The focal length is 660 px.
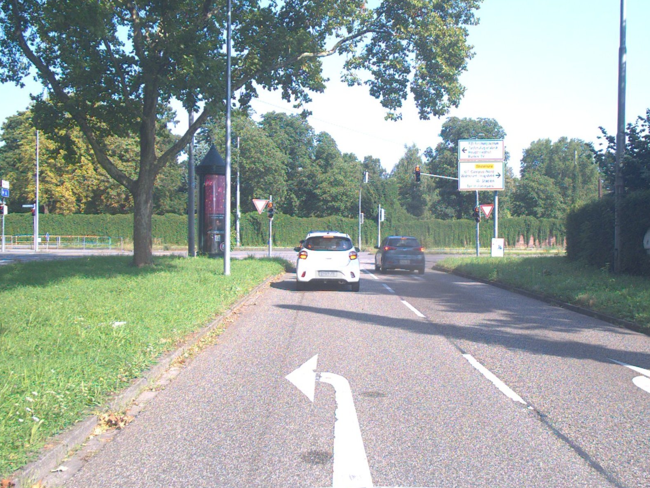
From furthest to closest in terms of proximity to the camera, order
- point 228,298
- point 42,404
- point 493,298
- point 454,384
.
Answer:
point 493,298 → point 228,298 → point 454,384 → point 42,404

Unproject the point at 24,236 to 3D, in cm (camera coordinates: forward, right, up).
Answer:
(6204, -2762, 64)

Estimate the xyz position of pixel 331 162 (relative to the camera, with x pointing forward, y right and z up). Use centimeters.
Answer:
(7638, 84, 895)

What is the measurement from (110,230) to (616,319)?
61.0 meters

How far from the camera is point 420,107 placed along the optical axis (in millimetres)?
24510

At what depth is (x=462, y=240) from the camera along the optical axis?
234ft

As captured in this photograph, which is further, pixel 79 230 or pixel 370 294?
pixel 79 230

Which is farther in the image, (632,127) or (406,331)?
(632,127)

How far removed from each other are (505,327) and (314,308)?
13.5 ft

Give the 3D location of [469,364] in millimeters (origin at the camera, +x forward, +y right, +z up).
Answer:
(7860, 1720, -1367)

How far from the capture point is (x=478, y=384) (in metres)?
6.75

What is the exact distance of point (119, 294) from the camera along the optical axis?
12.8 m

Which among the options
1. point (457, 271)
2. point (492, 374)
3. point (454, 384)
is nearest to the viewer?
point (454, 384)

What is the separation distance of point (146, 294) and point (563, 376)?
8.04m

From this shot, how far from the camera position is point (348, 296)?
16063 millimetres

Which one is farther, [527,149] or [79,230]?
[79,230]

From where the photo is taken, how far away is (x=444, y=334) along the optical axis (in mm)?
10159

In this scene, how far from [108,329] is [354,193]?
6432cm

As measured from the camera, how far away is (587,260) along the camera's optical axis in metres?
23.3

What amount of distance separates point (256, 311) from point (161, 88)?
31.8 ft

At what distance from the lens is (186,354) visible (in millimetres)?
8125

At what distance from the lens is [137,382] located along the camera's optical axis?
629 cm

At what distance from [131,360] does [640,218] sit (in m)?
17.8
